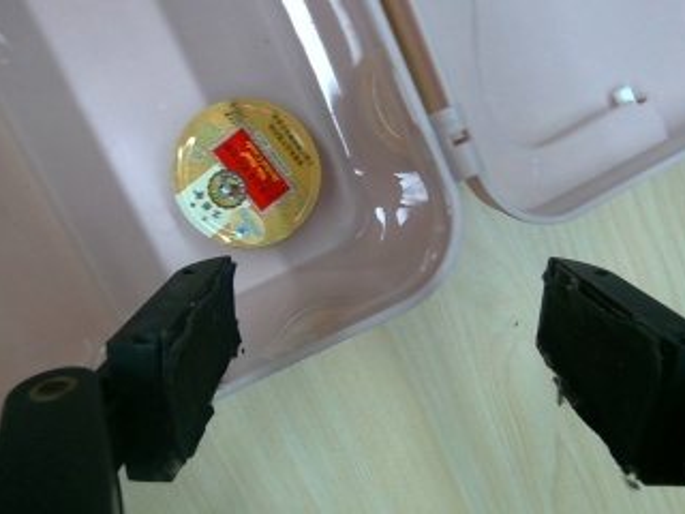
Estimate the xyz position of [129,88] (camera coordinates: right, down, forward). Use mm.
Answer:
(-105, -83, 230)

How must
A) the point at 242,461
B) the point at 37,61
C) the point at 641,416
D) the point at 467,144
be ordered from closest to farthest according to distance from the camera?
the point at 641,416 → the point at 467,144 → the point at 37,61 → the point at 242,461

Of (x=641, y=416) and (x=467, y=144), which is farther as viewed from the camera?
(x=467, y=144)

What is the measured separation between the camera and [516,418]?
279mm

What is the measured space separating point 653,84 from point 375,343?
0.175 meters

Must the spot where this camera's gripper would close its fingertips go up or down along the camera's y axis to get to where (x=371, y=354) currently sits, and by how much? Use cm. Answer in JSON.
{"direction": "down", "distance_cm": 4.9}

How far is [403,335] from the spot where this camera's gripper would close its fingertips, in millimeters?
158

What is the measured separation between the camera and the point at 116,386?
0.068m

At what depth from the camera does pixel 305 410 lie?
26.2 cm

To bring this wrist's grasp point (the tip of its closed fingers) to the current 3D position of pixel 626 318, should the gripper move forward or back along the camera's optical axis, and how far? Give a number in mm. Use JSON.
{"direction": "back", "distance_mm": 40}

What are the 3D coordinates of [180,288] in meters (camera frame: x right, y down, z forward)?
(-0.029, 0.006, 0.085)

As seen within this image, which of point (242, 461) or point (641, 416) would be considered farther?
point (242, 461)

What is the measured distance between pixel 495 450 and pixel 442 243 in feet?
0.660

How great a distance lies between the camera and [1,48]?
222 mm

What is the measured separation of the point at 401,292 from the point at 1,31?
0.231 m

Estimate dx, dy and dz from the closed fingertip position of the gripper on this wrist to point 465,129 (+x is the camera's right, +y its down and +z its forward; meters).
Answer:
(0.023, -0.040, 0.010)

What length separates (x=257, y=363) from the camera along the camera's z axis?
0.123 m

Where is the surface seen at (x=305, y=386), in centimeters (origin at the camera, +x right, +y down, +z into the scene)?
(-2.1, 7.2, 26.0)

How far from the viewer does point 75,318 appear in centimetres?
23.9

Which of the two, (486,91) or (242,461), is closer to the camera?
(486,91)

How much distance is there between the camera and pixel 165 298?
3.16 inches

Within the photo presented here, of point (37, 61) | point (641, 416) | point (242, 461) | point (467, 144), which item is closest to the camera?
point (641, 416)

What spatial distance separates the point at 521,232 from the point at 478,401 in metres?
0.103

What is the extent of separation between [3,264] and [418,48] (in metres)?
0.226

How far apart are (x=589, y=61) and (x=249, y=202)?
15.1cm

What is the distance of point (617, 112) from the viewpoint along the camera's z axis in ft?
0.532

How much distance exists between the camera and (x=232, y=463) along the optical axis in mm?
260
